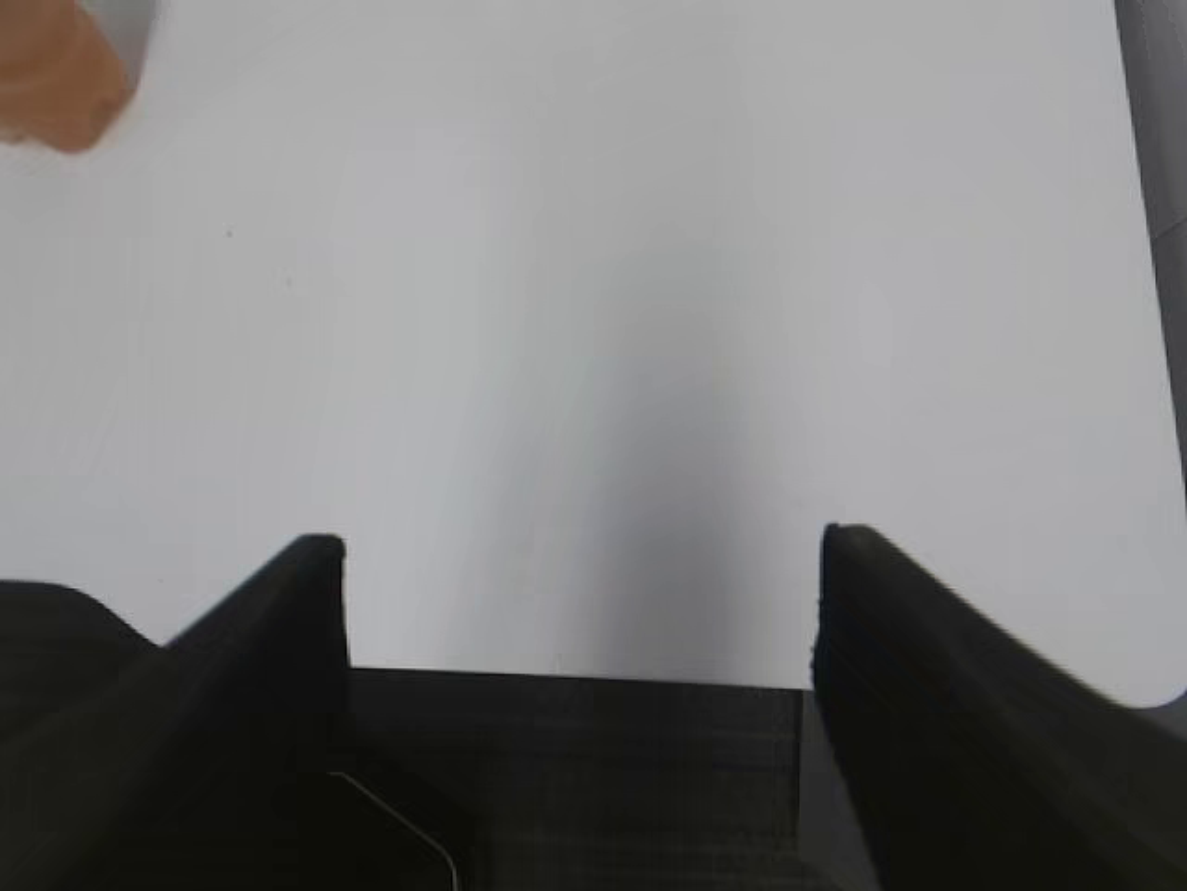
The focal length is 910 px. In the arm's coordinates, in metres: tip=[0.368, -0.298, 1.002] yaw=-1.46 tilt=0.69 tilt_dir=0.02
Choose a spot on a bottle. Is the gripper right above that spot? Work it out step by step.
Bottle: at (63, 82)
Where the gripper would land: (532, 636)
Error right in the picture ≈ -0.182 m
Error up in the picture ≈ 0.208 m
Picture right, in the arm's axes = (cos(yaw), sin(yaw)) = (cos(-1.46), sin(-1.46)) = (0.111, -0.994)
Picture up, in the arm's axes = (-sin(yaw), cos(yaw)) = (0.994, 0.111)
Move = error right * picture right + error up * picture up = -0.182 * (0.111, -0.994) + 0.208 * (0.994, 0.111) = (0.187, 0.204) m
Target = tip + move = (0.368, -0.298) + (0.187, 0.204) = (0.555, -0.094) m
Distance to move = sqrt(0.187^2 + 0.204^2) = 0.277 m
Lined up (within 0.02 m)? 0.277 >= 0.02, so no
